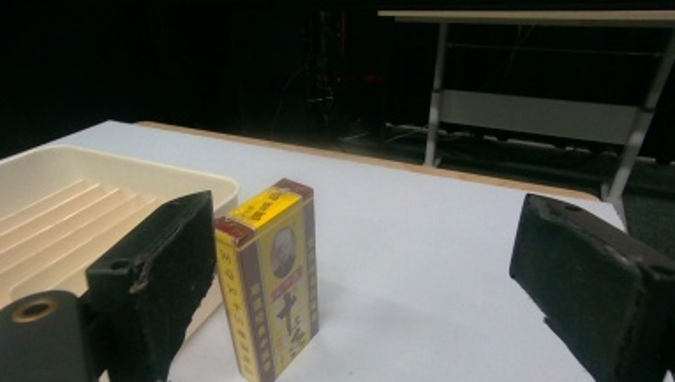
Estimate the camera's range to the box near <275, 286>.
21.3 centimeters
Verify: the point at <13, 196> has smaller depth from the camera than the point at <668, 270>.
No
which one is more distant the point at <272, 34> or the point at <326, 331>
The point at <272, 34>
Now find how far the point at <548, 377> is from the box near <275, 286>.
18.5 centimeters
